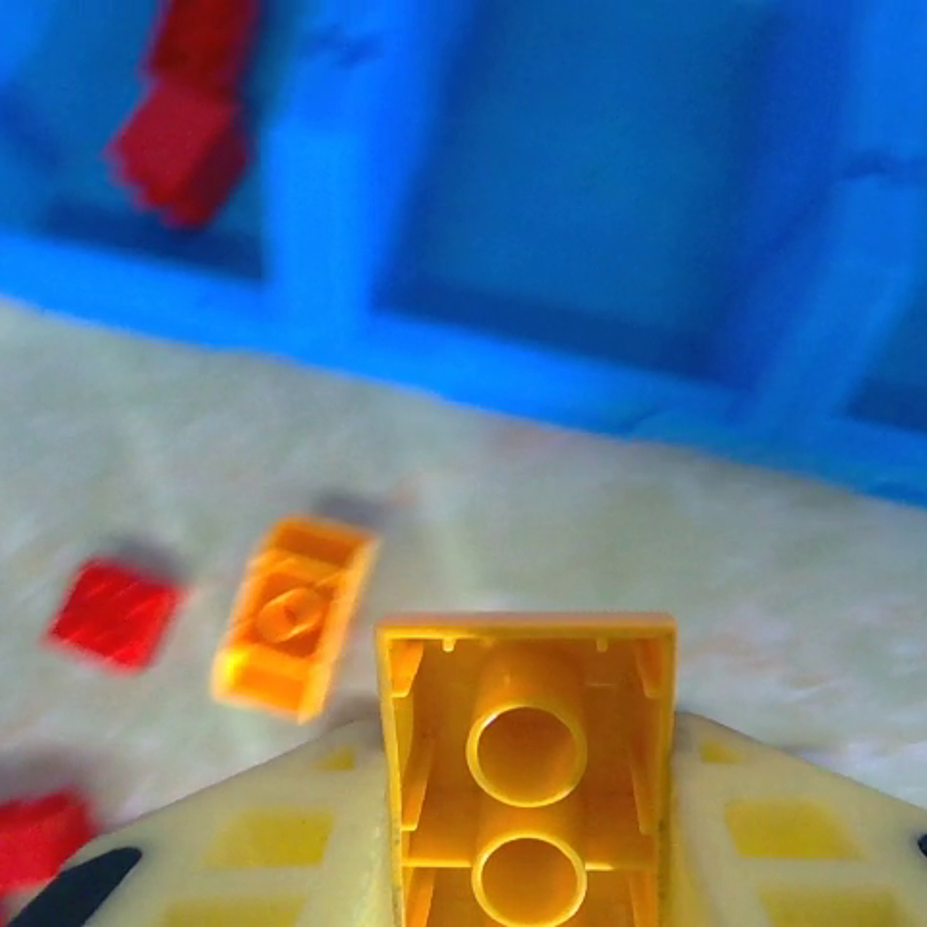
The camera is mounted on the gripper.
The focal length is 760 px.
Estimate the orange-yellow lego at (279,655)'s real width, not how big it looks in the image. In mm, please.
35 mm

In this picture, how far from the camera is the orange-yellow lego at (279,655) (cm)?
23.8 cm

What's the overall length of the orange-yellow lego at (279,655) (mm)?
64 mm

